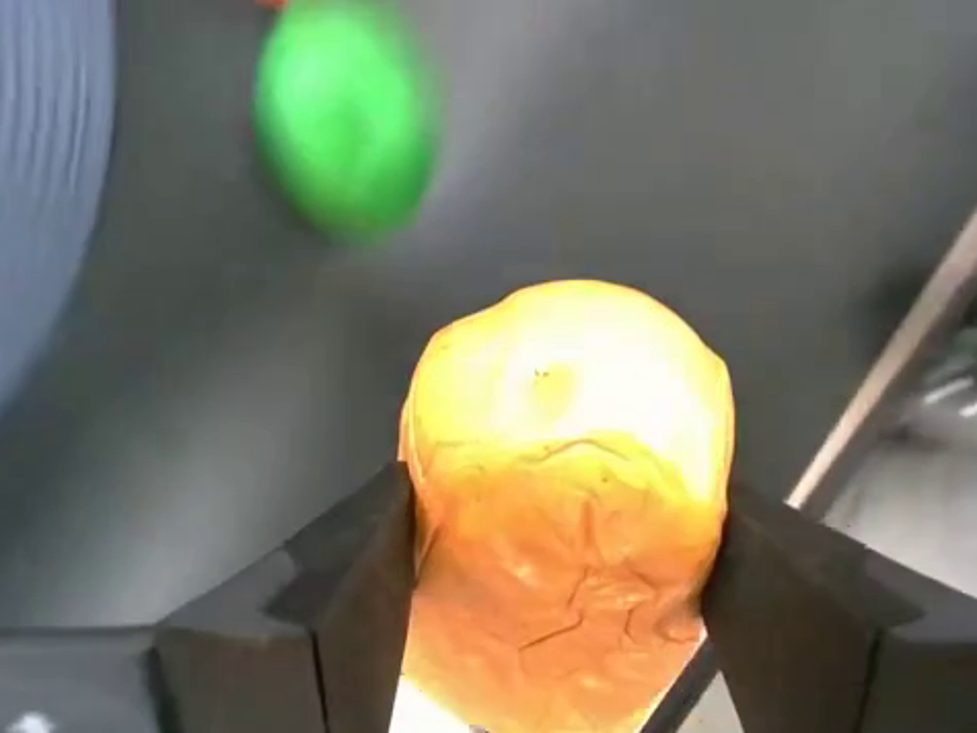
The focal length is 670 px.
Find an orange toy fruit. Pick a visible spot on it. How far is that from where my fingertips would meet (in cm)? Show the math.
Where the fingertips would meet: pixel (552, 493), depth ≈ 11.0 cm
Orange toy fruit: pixel (570, 484), depth ≈ 8.2 cm
Forward = object depth − fingertip depth = 8.2 − 11.0 = -2.8 cm
Right of the fingertips ≈ 0.0 cm
Down from the fingertips ≈ -0.6 cm
Total distance = √(forward² + right² + down²) = √((-2.8)² + 0.0² + (-0.6)²) = 2.9 cm
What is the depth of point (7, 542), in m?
0.242
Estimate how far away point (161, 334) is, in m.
0.243
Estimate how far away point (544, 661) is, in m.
0.095
